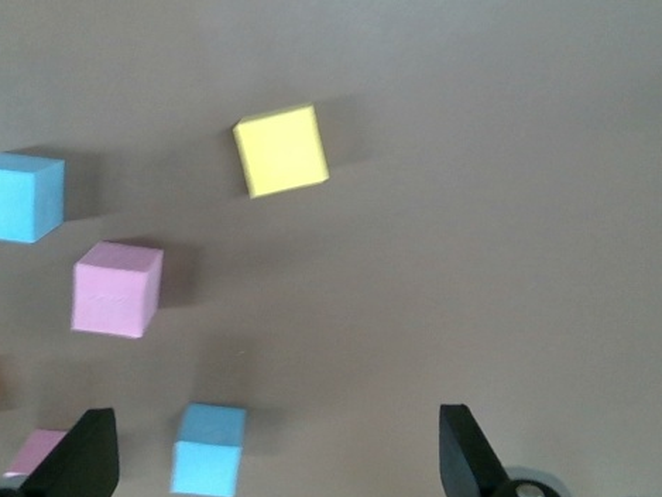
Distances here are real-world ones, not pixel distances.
Q1. Say how far the spot at pixel [64, 178] is from the spot at pixel [75, 432]. Answer in a sentence.
A1. The distance is about 41.1 cm.

Q2. Need depth of the spot at pixel [72, 290] from the camera. Answer in a sentence.
A2. It's 52.4 cm away.

Q3. I want to know how far the spot at pixel [345, 105] is from the spot at pixel [335, 57]. Tell me briefly.
A3. Looks like 4.2 cm.

Q4. Estimate the distance that separates the spot at pixel [72, 290] and the spot at pixel [185, 143]. Tell me briefly.
A4. 18.5 cm

Q5. Can you tell if the spot at pixel [185, 143] is more than 29 cm away from the camera? (yes/no)
A5. Yes

Q6. Tell me how far into the scene the spot at pixel [335, 57] sits, measured from the camera. Tell me briefly.
A6. Depth: 46.7 cm.

Q7. Pick the farther one: the spot at pixel [64, 178] or the spot at pixel [75, 432]. Tell me briefly.
A7. Looks like the spot at pixel [64, 178].

